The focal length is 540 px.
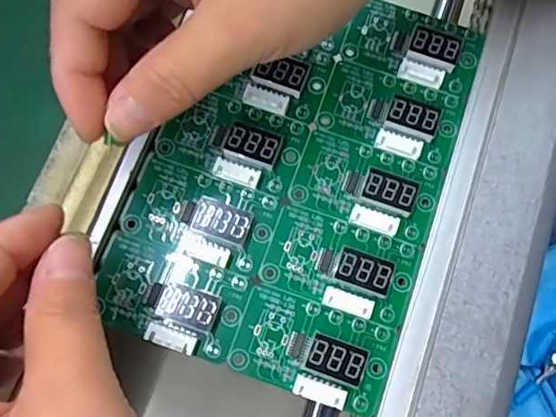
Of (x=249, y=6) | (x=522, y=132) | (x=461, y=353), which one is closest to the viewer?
(x=249, y=6)

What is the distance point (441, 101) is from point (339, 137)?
0.168ft

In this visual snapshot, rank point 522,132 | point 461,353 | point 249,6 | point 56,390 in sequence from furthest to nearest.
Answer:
1. point 522,132
2. point 461,353
3. point 249,6
4. point 56,390

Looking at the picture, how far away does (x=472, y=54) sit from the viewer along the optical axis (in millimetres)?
252

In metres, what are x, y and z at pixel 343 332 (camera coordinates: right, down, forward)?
(0.027, 0.051, 0.222)

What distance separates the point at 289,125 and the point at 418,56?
0.067 metres

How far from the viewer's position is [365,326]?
8.76 inches

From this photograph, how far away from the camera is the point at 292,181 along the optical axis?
0.238 metres

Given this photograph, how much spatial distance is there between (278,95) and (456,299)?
0.378 feet

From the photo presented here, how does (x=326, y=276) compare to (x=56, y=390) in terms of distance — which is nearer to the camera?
(x=56, y=390)

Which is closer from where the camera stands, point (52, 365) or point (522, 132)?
point (52, 365)

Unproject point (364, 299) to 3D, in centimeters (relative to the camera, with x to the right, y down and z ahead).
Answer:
(3.5, 3.7, 22.1)

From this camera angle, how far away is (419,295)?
21.9cm

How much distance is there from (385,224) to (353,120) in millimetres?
51

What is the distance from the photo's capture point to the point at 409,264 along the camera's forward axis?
229mm

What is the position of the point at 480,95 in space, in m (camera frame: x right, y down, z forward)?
(0.091, -0.051, 0.240)

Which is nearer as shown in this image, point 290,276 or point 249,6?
point 249,6

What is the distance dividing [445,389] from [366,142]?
0.108 m

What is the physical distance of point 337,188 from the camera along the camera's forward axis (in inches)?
9.34

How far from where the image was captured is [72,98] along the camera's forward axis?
0.176 m

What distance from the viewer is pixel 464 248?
0.719ft

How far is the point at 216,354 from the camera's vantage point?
8.67 inches
